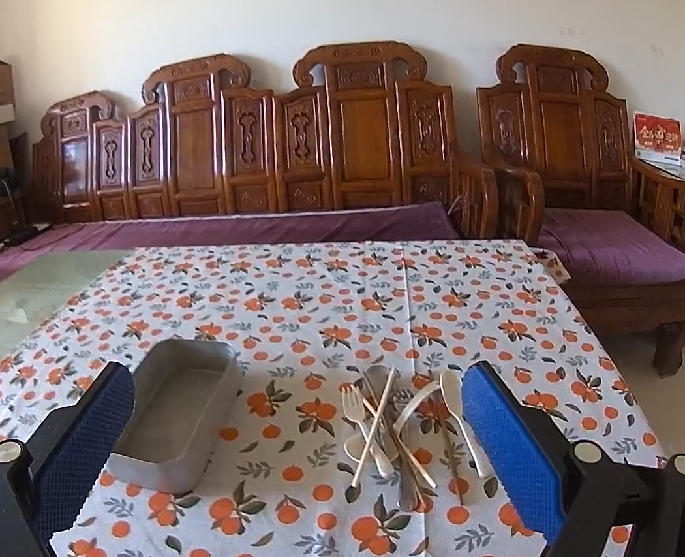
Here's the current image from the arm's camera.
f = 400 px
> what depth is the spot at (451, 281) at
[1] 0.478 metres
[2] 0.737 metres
[2] 0.737 metres
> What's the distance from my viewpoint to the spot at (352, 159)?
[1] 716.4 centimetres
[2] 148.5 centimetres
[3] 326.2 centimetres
[2] 148.5 centimetres
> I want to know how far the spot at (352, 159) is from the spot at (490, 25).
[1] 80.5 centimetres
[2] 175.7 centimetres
[1] 80.5 centimetres
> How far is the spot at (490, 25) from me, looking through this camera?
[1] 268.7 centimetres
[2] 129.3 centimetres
[2] 129.3 centimetres
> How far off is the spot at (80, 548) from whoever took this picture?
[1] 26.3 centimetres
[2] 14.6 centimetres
[1] 26.3 centimetres
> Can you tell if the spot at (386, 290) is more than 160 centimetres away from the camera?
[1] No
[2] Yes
[1] No
